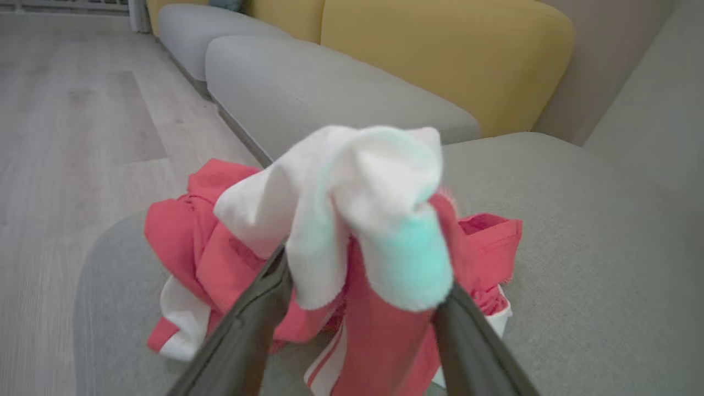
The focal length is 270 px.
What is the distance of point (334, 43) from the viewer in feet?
4.903

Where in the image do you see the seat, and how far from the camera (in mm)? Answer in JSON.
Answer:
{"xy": [577, 264], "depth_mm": 326}

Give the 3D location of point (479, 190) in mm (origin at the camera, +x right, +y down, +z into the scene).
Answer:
(203, -13, 433)

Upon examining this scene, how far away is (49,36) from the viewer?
2299 millimetres

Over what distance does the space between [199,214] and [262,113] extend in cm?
78.7

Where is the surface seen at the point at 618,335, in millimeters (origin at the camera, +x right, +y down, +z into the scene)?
(258, 131, 254)

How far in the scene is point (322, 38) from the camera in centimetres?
158.7

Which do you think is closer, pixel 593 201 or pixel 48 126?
pixel 593 201

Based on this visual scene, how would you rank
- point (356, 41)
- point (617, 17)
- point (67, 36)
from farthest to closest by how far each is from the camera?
point (67, 36) → point (356, 41) → point (617, 17)

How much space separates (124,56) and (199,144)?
165.7 cm

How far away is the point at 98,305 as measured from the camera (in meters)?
0.226

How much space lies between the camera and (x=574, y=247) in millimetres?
352

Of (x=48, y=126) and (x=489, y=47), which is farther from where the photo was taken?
(x=48, y=126)

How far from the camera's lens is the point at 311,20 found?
1601 mm

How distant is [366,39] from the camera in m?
1.273

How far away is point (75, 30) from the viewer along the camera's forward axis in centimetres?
256.8

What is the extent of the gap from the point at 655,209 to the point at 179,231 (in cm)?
74.8

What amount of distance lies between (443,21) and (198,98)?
135.0 centimetres
